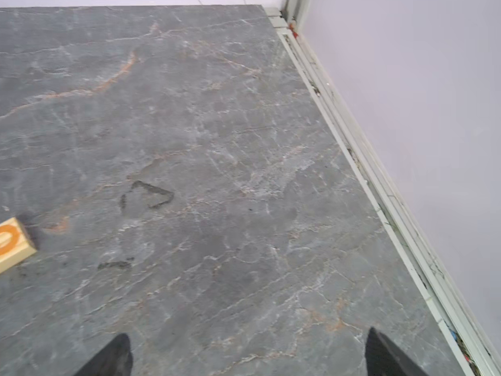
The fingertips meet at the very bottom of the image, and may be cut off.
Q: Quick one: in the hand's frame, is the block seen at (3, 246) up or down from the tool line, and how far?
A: Down by 1.4 in
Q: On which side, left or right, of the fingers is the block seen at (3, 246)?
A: Left
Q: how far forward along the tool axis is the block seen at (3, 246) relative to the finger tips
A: 4.2 in
